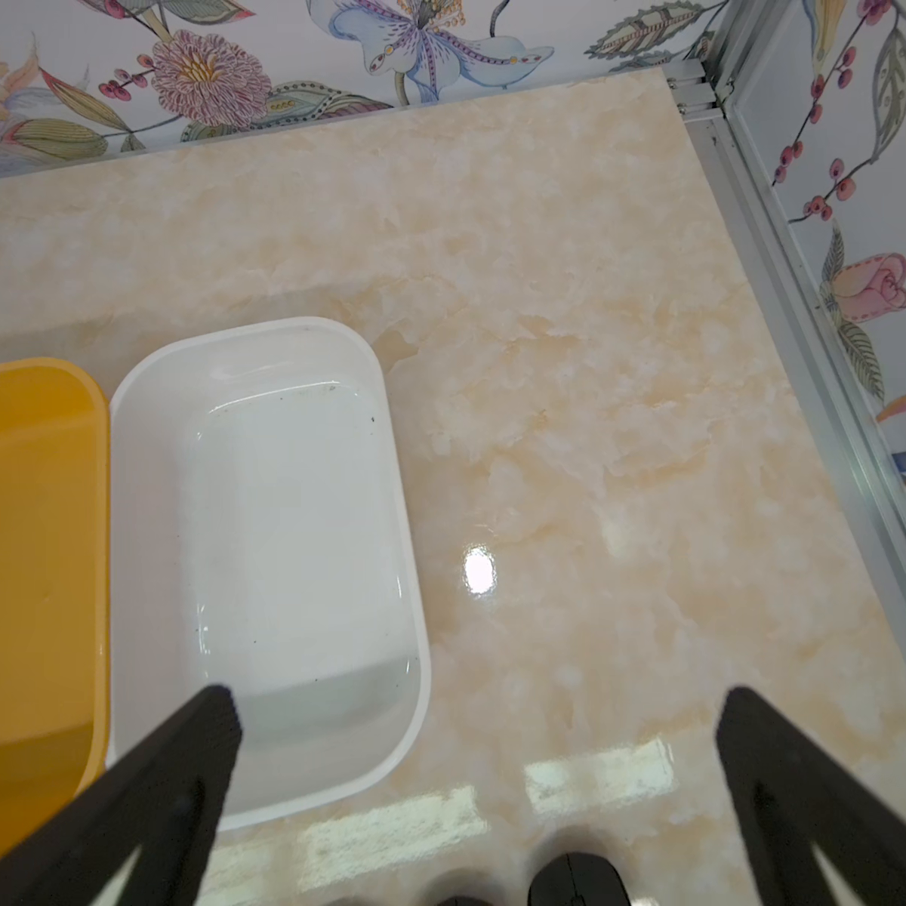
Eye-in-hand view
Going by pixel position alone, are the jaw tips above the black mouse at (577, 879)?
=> Yes
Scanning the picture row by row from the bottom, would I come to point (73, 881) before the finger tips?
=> Yes
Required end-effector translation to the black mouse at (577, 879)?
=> Right: 2.1 in, down: 9.2 in and forward: 3.2 in
